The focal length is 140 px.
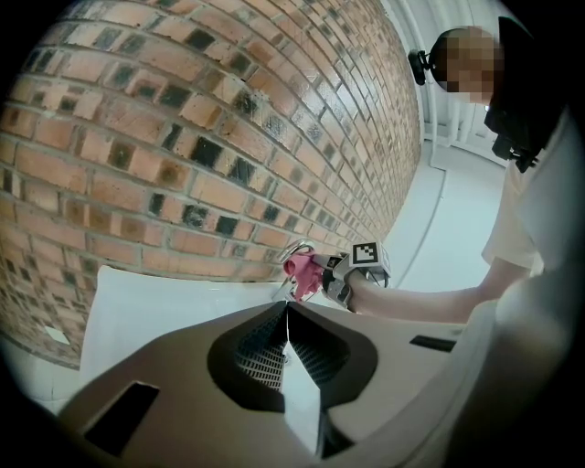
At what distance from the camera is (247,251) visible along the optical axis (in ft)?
1.184

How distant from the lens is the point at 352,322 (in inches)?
2.61

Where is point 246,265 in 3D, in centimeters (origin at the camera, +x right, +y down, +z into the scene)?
(-12.4, 10.1, 38.1)

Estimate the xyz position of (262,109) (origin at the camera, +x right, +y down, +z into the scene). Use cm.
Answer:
(-5.3, -24.3, 22.0)

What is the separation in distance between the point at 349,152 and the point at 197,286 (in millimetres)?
619

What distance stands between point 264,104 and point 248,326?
0.342m

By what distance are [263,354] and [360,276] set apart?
248 mm

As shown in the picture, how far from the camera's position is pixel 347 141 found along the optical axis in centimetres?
39.0

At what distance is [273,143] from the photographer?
26.9cm

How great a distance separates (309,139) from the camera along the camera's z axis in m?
0.312

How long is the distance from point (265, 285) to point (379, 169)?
768 mm

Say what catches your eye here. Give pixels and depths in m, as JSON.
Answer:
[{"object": "cloth", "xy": [301, 270], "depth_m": 0.383}]

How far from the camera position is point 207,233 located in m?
0.274

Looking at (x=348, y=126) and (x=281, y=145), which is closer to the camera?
(x=281, y=145)

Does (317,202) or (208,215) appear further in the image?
(317,202)

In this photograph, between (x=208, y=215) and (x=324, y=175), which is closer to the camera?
(x=208, y=215)

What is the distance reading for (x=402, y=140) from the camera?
0.666 m

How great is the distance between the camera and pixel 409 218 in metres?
1.235
